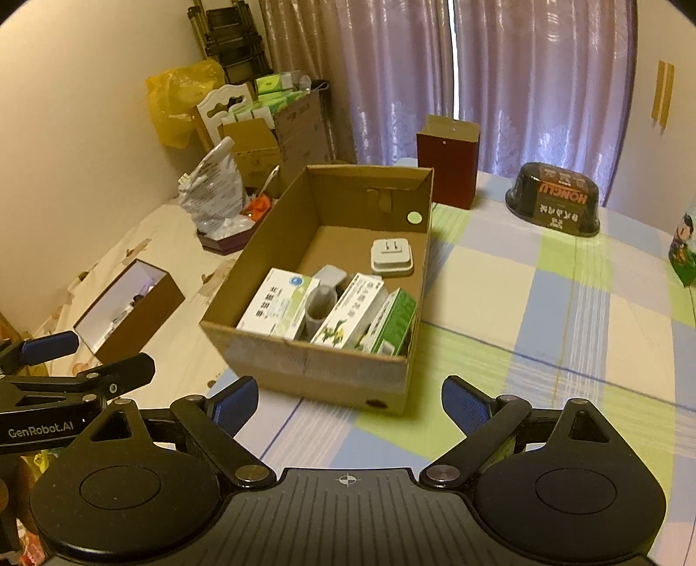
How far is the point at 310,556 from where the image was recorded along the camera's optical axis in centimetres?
3.7

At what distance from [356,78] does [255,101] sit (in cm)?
54.7

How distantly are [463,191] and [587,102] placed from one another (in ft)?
3.58

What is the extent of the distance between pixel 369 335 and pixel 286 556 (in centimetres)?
31.3

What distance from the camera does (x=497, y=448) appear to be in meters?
0.06

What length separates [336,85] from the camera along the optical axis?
149.9cm

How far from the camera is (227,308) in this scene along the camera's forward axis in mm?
356

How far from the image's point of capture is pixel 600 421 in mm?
64

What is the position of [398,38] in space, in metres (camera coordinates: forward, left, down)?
(1.139, -0.240, -1.223)

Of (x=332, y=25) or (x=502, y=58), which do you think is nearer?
(x=502, y=58)

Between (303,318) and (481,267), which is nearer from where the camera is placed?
(303,318)

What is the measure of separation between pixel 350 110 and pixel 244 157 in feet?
2.51

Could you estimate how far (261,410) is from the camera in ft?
1.24

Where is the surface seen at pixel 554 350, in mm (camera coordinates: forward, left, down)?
(371, -280, 66)

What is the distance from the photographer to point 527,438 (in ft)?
0.25

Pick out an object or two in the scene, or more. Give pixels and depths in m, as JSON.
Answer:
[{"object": "black lidded container", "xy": [557, 203], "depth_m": 0.492}, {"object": "table", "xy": [544, 305], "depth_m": 0.421}, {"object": "red box", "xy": [448, 166], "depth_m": 0.535}]

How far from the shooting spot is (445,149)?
51.0 cm

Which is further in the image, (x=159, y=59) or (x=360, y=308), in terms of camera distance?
(x=159, y=59)
